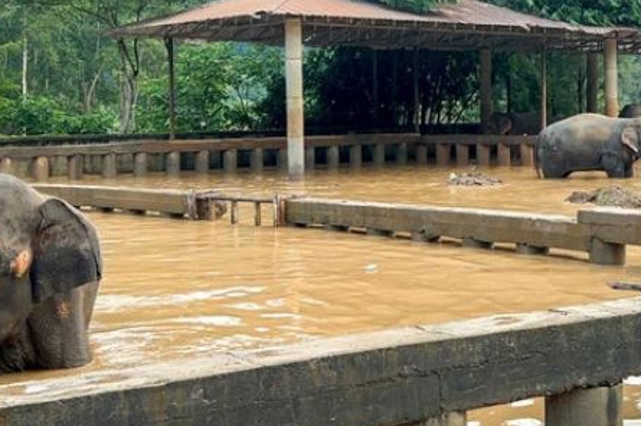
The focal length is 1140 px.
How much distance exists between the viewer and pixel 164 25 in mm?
24136

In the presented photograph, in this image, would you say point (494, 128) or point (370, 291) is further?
point (494, 128)

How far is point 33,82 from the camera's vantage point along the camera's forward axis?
122 ft

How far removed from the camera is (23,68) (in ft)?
109

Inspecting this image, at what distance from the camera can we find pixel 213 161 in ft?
92.9

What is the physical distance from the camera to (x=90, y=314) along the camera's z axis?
6.92 m

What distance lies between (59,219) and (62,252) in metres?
0.18

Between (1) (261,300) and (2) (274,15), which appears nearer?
(1) (261,300)

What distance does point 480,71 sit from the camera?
104 feet

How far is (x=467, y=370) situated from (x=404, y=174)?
20.9m

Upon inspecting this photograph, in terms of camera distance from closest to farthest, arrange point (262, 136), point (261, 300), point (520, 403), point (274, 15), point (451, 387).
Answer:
1. point (451, 387)
2. point (520, 403)
3. point (261, 300)
4. point (274, 15)
5. point (262, 136)

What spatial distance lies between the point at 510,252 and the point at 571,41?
18587mm

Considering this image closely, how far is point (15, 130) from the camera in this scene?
2949cm

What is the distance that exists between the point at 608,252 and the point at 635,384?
14.3 ft

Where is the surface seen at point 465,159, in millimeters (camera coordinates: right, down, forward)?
(3603, -1339, 28360)

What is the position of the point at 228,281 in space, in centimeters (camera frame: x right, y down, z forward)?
(-81, 60, 1010)

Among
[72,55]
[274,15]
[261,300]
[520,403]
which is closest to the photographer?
[520,403]

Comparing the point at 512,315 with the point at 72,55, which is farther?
the point at 72,55

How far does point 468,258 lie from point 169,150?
1659cm

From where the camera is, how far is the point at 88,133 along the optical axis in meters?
30.3

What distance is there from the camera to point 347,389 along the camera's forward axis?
4382 millimetres

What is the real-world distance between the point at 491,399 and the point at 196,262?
6895 mm

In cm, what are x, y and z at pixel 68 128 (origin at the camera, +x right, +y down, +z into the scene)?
(-662, -221, 2988)
